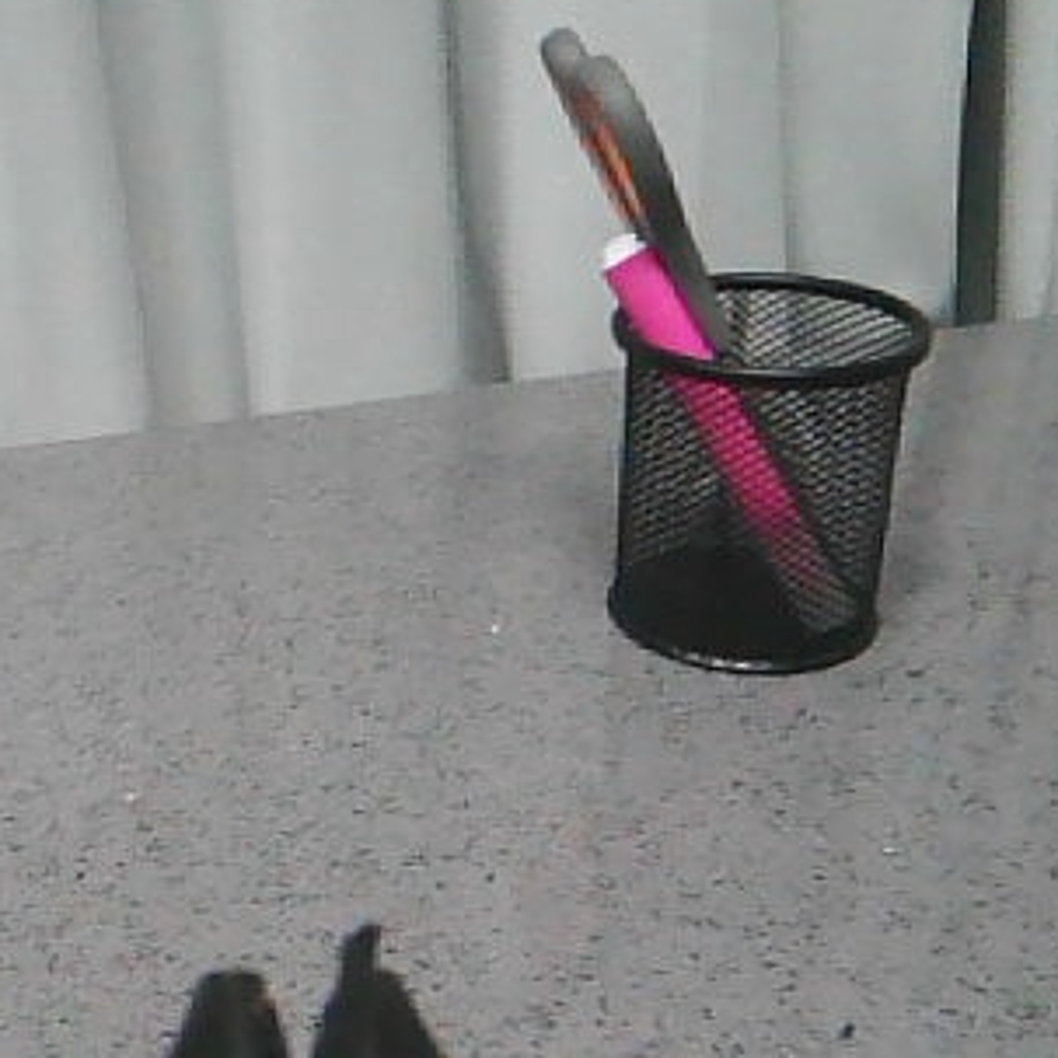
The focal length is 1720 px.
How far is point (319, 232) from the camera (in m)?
0.666
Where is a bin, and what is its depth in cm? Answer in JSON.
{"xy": [769, 466], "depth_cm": 48.0}
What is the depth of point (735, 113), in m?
0.696
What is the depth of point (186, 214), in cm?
67.2
